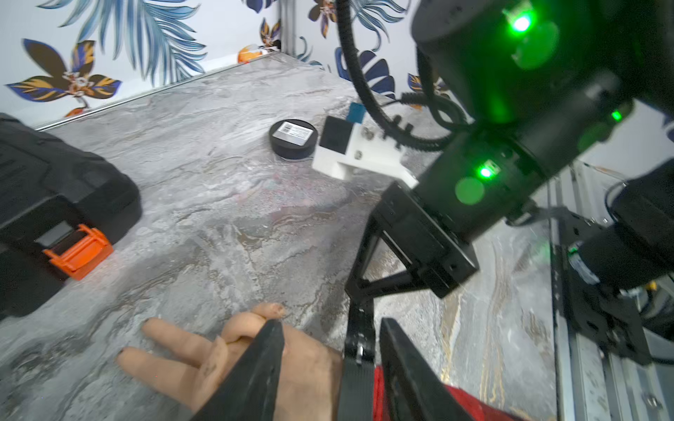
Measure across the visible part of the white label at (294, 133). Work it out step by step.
Actual size ≈ 5.4 cm
Edges: (278, 128), (308, 138)
Apparent size = sqrt((308 - 278)^2 + (138 - 128)^2) = 32 px
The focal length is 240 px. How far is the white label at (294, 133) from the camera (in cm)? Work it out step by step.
Distance from the camera = focal length * actual size / apparent size = 240 * 5.4 / 32 = 40.5 cm
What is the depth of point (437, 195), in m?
0.149
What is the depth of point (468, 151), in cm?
14.0
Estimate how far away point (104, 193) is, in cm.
21.9
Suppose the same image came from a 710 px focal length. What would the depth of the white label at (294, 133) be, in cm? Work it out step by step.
Distance from the camera = focal length * actual size / apparent size = 710 * 5.4 / 32 = 119.8 cm
